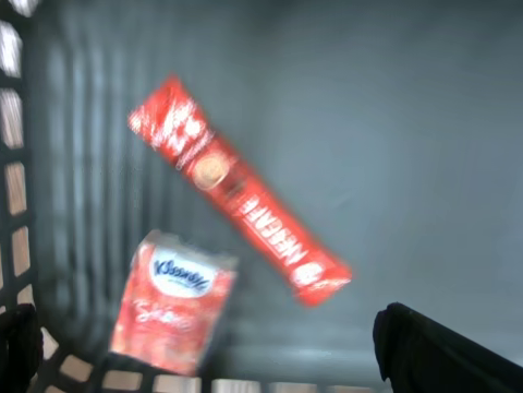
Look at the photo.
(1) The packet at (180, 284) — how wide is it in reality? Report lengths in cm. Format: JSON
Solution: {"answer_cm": 5.5}
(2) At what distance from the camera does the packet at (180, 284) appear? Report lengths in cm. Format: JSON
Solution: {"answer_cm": 19.4}
